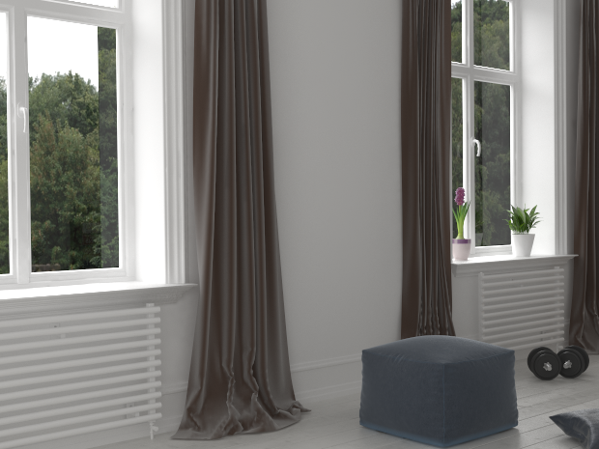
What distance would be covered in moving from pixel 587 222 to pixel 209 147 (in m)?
3.26

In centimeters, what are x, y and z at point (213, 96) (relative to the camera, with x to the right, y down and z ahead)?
(-40, -59, 396)

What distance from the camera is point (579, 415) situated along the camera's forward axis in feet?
12.0

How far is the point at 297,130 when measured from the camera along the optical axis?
4473 millimetres

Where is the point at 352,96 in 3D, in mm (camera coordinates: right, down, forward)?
(291, -709, 4719)

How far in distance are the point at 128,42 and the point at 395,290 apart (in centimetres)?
202

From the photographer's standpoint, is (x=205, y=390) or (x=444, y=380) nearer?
(x=444, y=380)

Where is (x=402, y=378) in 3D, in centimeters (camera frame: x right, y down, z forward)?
(45, 67, 371)

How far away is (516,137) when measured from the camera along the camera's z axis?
6.21 m

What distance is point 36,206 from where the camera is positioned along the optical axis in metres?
3.96

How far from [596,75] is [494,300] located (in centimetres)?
195

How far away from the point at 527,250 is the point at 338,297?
183 cm

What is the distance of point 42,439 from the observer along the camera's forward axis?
138 inches

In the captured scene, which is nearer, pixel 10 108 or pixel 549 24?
pixel 10 108

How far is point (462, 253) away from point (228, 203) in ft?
6.77

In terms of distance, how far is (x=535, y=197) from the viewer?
20.2 ft

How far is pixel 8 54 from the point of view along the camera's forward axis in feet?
12.7

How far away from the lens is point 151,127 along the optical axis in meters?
4.09

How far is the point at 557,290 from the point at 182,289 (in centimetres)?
296

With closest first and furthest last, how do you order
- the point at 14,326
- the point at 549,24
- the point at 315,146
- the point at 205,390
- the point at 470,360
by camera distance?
the point at 14,326
the point at 470,360
the point at 205,390
the point at 315,146
the point at 549,24

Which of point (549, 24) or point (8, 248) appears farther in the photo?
point (549, 24)

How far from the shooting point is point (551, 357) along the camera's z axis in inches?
196

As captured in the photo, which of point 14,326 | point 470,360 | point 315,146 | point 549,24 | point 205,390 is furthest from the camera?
point 549,24
